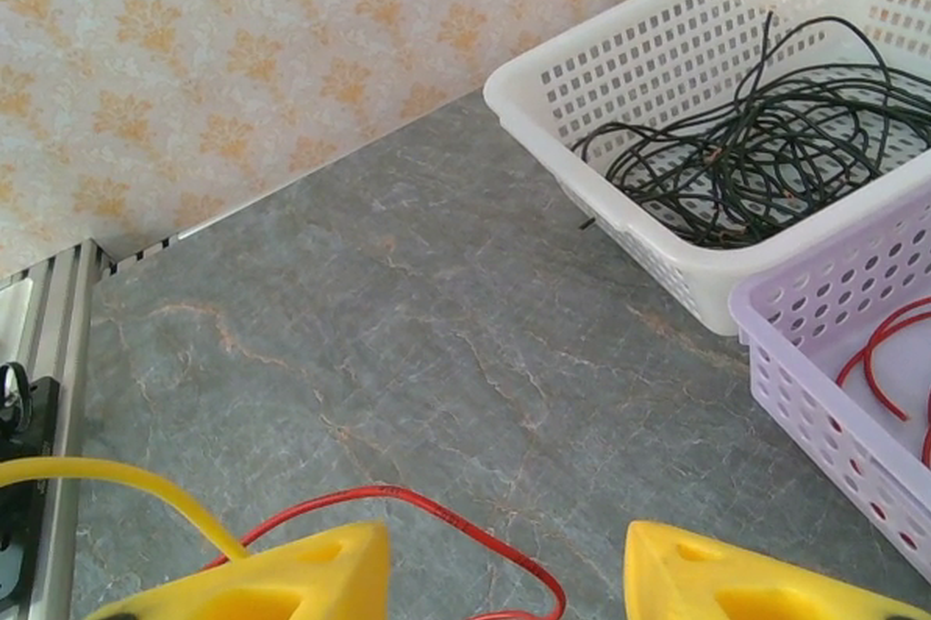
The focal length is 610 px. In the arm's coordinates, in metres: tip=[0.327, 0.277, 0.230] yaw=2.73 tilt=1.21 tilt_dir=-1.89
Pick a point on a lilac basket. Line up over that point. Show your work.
Lilac basket: pixel (809, 311)
Where the gripper would land: below the image
Error right in the image: about 0.115 m
Error up in the image: about 0.174 m
Image right, in the arm's axes = (cos(yaw), sin(yaw)) = (cos(2.73), sin(2.73)) = (-0.916, 0.400)
Image up, in the arm's axes = (-sin(yaw), cos(yaw)) = (-0.400, -0.916)
Move = error right * image right + error up * image up = 0.115 * (-0.916, 0.400) + 0.174 * (-0.400, -0.916) = (-0.175, -0.113) m
New position = tip + move = (0.327, 0.277) + (-0.175, -0.113) = (0.152, 0.164) m
Distance to move = sqrt((-0.175)^2 + (-0.113)^2) = 0.208 m
Lined up before moving (within 0.02 m)? 0.208 >= 0.02, so no
